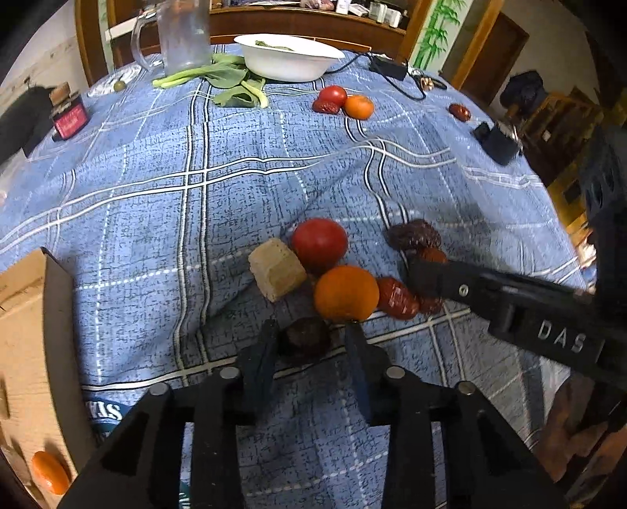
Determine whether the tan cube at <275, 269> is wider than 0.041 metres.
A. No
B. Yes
A
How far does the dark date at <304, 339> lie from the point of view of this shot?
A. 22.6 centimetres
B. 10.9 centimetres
B
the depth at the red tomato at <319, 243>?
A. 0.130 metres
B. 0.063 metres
A
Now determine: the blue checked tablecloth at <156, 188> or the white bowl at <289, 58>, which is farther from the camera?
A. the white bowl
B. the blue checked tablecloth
A
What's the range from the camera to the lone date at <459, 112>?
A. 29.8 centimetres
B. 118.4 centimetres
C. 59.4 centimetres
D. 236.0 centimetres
A
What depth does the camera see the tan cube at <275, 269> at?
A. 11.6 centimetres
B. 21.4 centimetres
A
